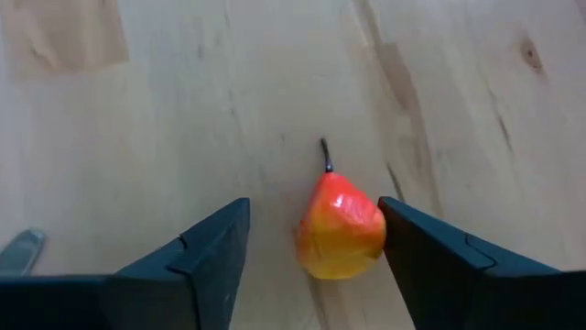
Q: Measure the sideways offset of the elongated orange-yellow fruit from the jaws. [millimeters]
A: Right: 5 mm.
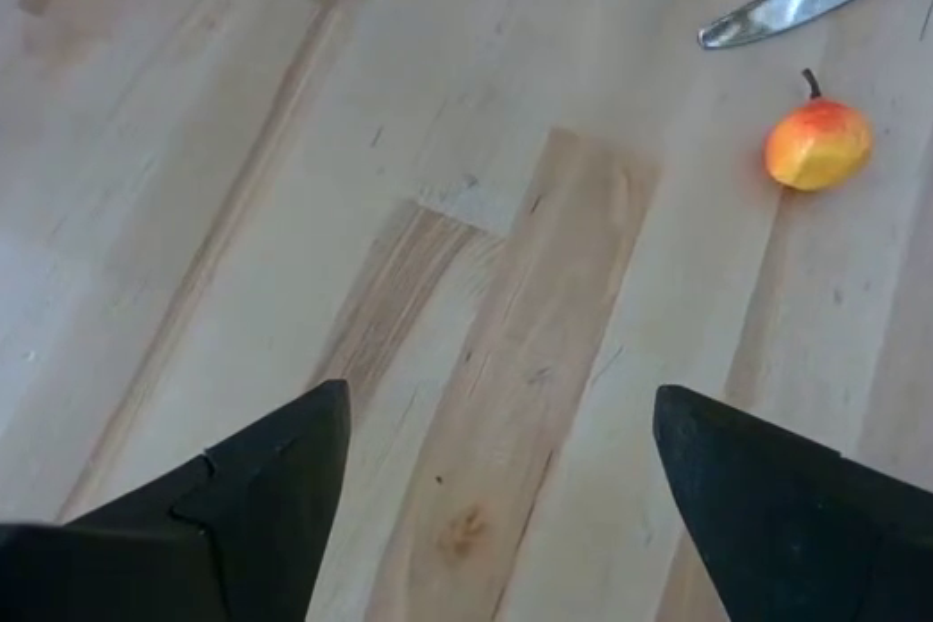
Q: Measure the sideways offset of the elongated orange-yellow fruit from the jaws.
A) right: 109 mm B) left: 109 mm
A: A
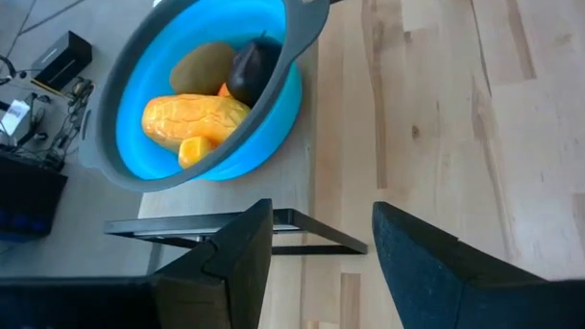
Q: Measure the sideways offset of the fruit at 256,59 from the jaws.
A) left: 40 mm B) right: 40 mm
A: A
